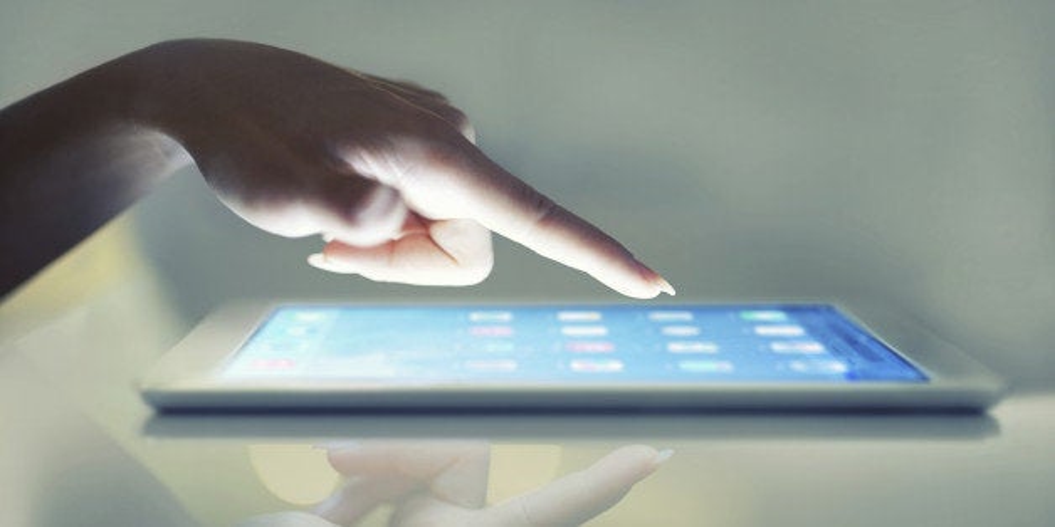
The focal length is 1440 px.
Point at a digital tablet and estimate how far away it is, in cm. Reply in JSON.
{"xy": [565, 358], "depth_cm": 41.5}
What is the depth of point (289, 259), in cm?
53.0
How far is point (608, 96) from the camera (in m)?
0.511
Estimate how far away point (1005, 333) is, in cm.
49.1
